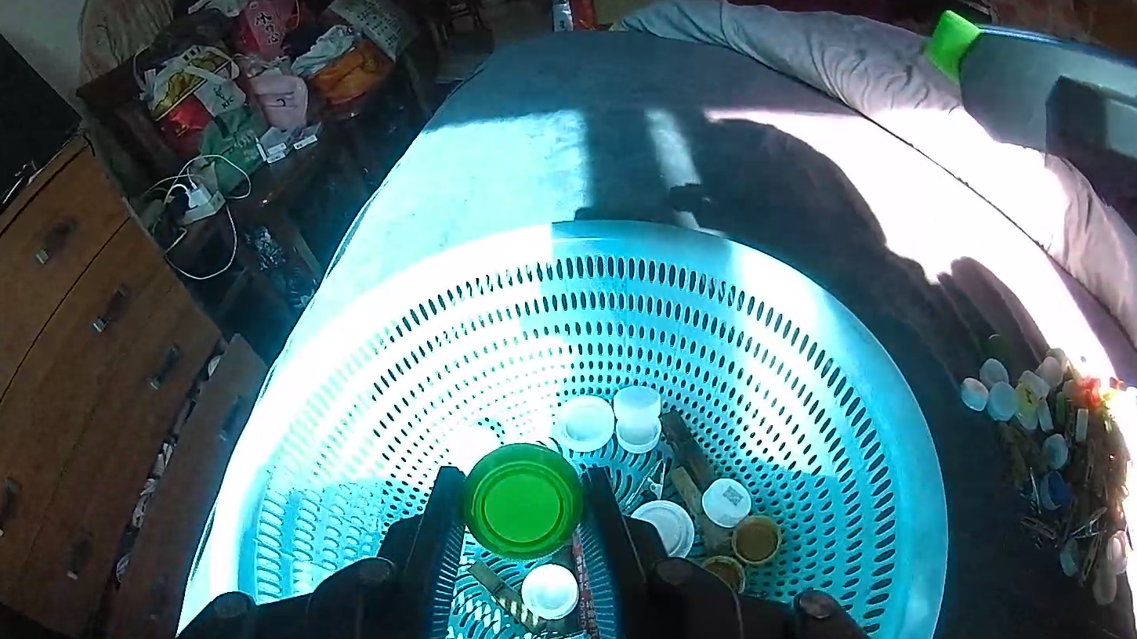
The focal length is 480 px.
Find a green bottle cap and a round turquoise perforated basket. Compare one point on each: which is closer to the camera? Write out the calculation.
Green bottle cap: at (523, 501), depth ≈ 11.0 cm
Round turquoise perforated basket: at (794, 319), depth ≈ 23.1 cm
Comparison: 11.0 < 23.1
Answer: green bottle cap
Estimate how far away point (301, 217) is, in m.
1.123
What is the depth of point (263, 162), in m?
1.104
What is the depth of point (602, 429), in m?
0.311
